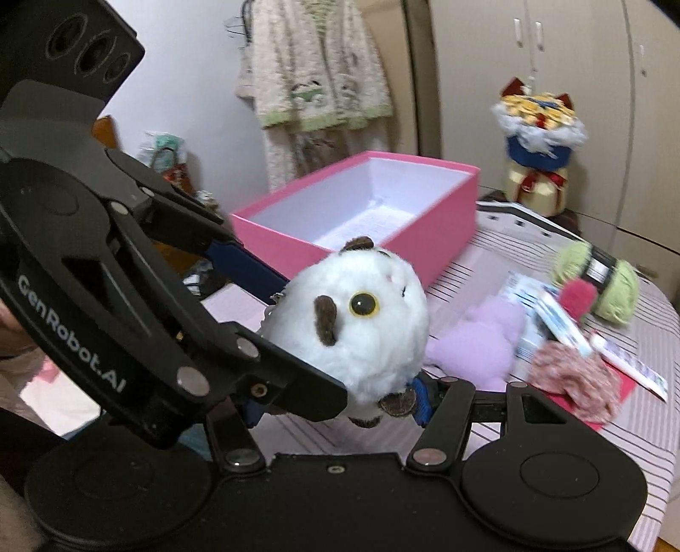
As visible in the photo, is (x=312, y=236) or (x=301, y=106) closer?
(x=312, y=236)

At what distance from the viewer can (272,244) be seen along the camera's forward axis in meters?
0.320

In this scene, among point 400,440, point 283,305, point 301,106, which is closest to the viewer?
point 283,305

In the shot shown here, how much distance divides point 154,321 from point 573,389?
11.43 inches

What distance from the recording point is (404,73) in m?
1.049

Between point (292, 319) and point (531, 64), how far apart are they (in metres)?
1.104

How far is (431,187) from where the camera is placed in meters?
0.462

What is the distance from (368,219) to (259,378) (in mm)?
480

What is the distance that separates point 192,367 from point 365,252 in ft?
0.255

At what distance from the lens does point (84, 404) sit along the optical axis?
1.859ft

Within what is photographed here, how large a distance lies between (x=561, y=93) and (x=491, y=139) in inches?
12.68

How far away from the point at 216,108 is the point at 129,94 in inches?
18.74

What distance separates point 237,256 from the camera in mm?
158

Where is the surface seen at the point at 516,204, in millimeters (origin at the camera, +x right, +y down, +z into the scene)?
(363, -182, 543)

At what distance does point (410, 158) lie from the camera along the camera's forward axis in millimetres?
462

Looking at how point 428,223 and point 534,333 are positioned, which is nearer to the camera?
point 534,333

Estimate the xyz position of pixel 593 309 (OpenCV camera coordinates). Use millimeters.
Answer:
(305, 16, 283)

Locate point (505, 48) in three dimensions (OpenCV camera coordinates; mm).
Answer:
(545, -792, 672)

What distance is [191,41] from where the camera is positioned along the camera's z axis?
1.062 m

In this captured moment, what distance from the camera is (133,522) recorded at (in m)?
0.034

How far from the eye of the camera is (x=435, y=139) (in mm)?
1116

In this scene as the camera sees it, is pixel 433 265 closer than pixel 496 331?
No

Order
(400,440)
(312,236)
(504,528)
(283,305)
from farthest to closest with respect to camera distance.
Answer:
(312,236), (400,440), (283,305), (504,528)
